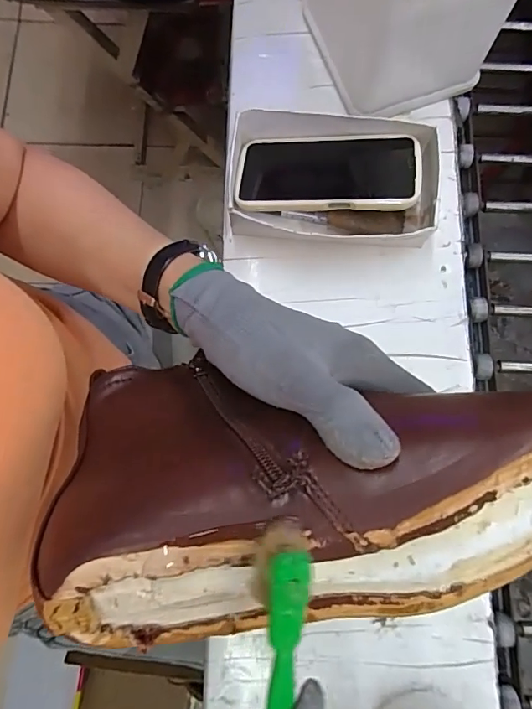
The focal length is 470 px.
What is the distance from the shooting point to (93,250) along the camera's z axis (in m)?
0.287

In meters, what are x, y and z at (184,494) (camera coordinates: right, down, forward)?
(-0.030, 0.052, 0.193)

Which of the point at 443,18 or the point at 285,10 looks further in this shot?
the point at 285,10

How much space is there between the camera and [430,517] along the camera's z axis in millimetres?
185

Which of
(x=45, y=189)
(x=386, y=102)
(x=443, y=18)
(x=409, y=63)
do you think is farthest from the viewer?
(x=386, y=102)

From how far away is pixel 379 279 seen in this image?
44.2 cm

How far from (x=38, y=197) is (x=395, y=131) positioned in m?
0.308

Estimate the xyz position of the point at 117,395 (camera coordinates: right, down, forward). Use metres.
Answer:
(-0.081, 0.019, 0.271)

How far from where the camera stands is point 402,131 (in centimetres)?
41.2

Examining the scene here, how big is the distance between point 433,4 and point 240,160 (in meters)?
0.217

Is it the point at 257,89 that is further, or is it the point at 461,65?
the point at 257,89

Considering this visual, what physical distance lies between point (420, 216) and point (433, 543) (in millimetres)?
345

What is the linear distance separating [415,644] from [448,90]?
1.681ft

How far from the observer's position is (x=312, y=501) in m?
0.189

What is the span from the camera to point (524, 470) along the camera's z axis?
186mm

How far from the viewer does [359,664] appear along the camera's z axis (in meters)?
0.410

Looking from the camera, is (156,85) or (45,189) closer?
(45,189)

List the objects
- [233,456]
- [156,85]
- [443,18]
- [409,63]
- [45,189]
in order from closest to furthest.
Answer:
[233,456]
[45,189]
[443,18]
[409,63]
[156,85]

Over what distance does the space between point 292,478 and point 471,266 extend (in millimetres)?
383

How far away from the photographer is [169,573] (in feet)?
0.602

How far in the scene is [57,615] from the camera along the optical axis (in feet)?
0.609

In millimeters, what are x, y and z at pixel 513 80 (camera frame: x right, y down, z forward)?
(296, -329, 515)

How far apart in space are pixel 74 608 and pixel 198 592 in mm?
44
